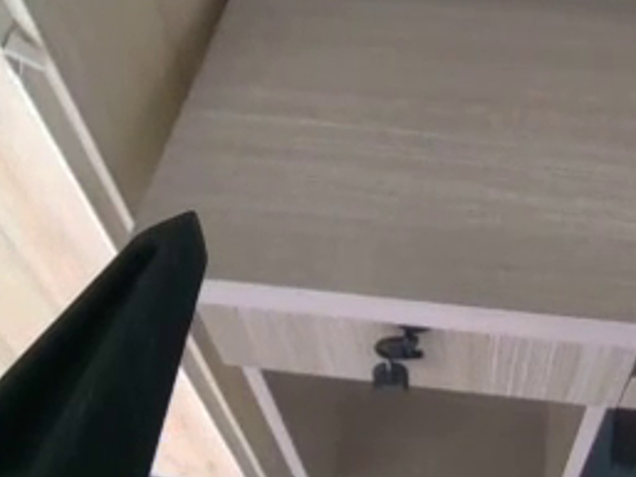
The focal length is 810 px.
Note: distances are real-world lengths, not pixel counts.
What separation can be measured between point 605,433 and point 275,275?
79.4cm

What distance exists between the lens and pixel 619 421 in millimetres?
1101

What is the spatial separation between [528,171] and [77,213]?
0.957ft

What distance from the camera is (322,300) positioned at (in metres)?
0.46

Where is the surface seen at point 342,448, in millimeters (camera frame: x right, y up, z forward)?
(33, -261, 996)

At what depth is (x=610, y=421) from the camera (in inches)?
43.03

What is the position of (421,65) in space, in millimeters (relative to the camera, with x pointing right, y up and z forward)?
(73, 118, 555)

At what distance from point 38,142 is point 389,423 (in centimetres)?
64.2

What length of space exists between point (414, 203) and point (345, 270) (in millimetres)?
62

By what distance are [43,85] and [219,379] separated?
1.249 ft

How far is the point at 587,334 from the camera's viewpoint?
431 millimetres

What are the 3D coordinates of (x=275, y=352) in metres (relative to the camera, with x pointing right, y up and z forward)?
(-0.026, -0.077, 0.551)

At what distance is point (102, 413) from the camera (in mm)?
97

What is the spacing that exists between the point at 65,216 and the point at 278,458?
21.42 inches

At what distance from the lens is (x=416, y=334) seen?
0.49 metres

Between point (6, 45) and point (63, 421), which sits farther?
point (6, 45)

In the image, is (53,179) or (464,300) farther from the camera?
(53,179)

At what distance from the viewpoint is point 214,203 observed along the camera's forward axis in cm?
50.0

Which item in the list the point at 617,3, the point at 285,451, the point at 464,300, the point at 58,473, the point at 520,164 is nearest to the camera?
the point at 58,473

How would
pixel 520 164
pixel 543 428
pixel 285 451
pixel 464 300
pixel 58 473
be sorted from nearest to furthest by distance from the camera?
1. pixel 58 473
2. pixel 464 300
3. pixel 520 164
4. pixel 285 451
5. pixel 543 428

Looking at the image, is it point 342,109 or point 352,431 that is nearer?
point 342,109

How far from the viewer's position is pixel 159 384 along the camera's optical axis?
116 millimetres

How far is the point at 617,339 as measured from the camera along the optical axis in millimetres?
430
